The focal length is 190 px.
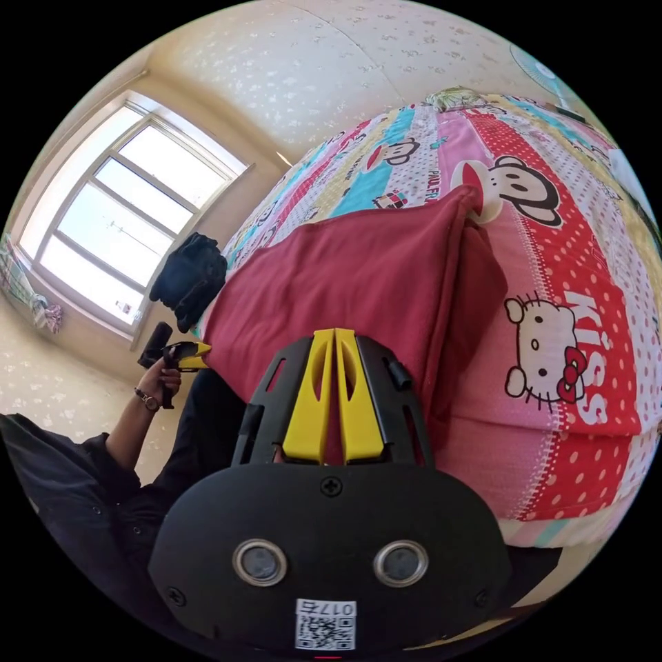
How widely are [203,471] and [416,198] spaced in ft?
2.295

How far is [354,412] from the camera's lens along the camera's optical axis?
0.233ft

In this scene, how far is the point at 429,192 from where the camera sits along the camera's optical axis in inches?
9.91

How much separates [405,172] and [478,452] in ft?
1.652

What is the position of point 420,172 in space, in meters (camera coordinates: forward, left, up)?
(0.289, -0.188, 0.344)

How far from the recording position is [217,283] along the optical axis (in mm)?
732

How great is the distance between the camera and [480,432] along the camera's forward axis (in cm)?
9.9

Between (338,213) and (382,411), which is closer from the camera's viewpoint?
(382,411)

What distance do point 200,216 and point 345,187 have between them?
1.596 meters

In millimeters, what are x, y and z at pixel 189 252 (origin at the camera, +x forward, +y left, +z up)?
(671, 627, 373)

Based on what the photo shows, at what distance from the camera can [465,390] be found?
0.117m

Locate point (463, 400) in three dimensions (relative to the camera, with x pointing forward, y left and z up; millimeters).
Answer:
(115, -96, -46)

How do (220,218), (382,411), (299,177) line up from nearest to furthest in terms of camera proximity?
(382,411), (299,177), (220,218)

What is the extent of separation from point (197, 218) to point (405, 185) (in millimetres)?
1840

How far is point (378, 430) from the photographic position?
0.065 metres

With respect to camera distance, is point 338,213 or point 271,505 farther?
point 338,213

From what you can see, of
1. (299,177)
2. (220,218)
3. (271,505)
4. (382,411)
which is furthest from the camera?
(220,218)

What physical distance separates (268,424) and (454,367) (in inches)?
5.15

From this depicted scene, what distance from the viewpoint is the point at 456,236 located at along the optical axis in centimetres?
13.3

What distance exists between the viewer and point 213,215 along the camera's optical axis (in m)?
1.340

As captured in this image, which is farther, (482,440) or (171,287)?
(171,287)

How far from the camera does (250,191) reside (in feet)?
4.745

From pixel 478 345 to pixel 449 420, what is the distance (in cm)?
6.2
